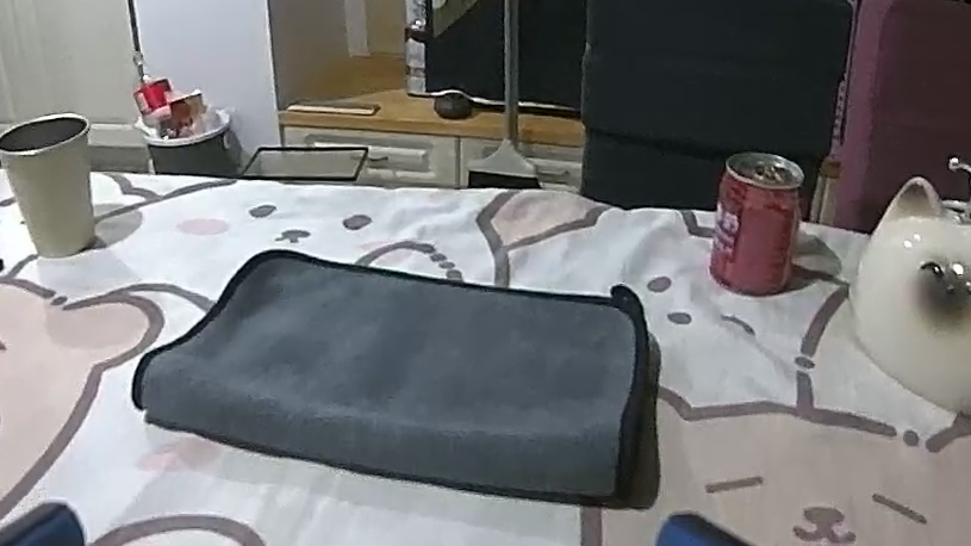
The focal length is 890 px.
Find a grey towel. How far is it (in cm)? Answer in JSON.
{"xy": [421, 378], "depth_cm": 54.2}
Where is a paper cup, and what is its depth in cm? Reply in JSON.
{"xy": [44, 151], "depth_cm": 65.8}
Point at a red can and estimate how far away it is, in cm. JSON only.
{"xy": [759, 206], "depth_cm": 57.9}
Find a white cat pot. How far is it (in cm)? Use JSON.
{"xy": [964, 308], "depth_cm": 45.8}
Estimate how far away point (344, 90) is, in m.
2.536
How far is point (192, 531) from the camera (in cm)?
45.3
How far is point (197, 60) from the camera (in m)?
2.395
